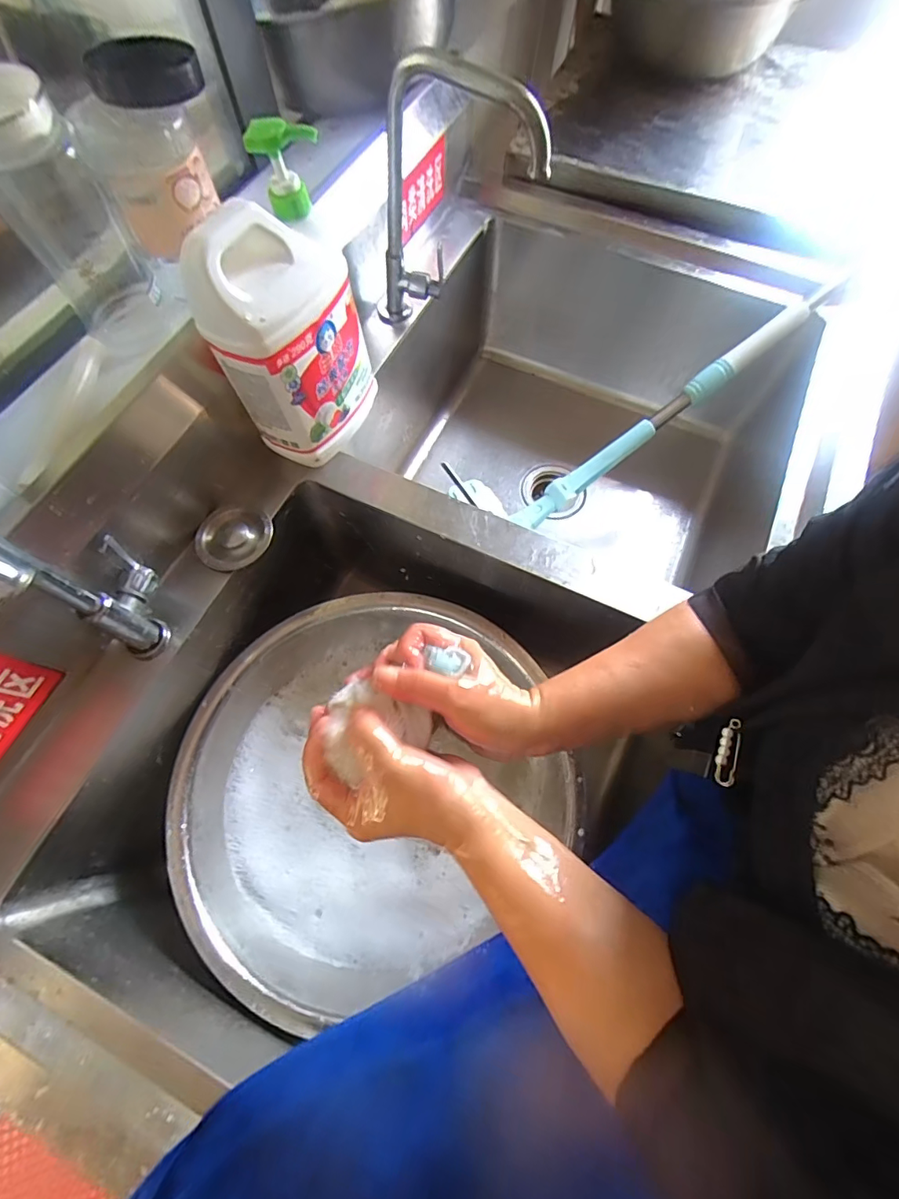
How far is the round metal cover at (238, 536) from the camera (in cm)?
54.0
